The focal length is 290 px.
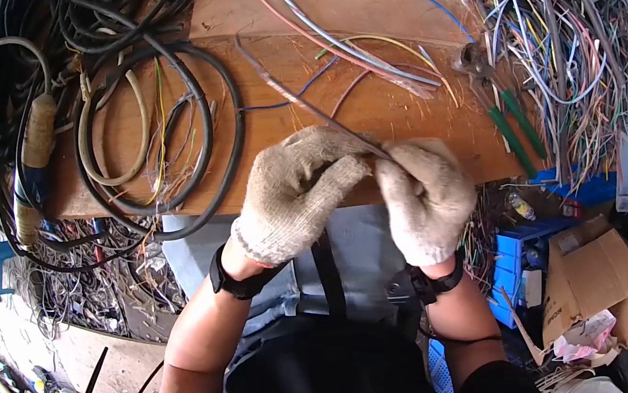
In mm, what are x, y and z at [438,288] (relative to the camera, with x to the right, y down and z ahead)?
(134, 103, 284)

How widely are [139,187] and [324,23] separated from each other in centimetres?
26.9

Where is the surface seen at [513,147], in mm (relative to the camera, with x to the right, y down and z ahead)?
(263, -60, 310)

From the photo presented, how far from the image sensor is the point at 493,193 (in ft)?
3.340

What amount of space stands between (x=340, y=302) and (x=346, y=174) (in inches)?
11.30

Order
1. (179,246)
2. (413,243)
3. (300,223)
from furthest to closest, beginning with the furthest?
(179,246), (413,243), (300,223)

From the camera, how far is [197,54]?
0.262m

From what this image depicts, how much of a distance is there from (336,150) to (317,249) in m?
0.273

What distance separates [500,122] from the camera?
0.983ft

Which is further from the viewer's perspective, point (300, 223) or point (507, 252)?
point (507, 252)

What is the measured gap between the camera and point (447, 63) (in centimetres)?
29.6

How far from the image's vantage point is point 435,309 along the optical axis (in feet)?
1.073

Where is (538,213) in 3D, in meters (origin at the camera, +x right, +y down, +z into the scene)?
(1.082, 0.109, 1.088)

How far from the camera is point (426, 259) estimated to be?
0.252 m

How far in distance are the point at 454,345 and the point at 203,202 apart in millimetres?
372

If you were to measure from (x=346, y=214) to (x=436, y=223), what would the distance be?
255 mm

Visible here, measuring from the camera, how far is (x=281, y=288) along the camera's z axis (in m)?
0.423

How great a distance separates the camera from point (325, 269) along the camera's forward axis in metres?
0.442

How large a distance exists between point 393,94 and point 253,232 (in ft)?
0.682

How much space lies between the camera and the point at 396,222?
0.773ft

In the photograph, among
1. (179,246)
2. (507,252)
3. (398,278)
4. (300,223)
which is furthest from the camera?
(507,252)

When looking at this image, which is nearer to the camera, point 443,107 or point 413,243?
point 413,243
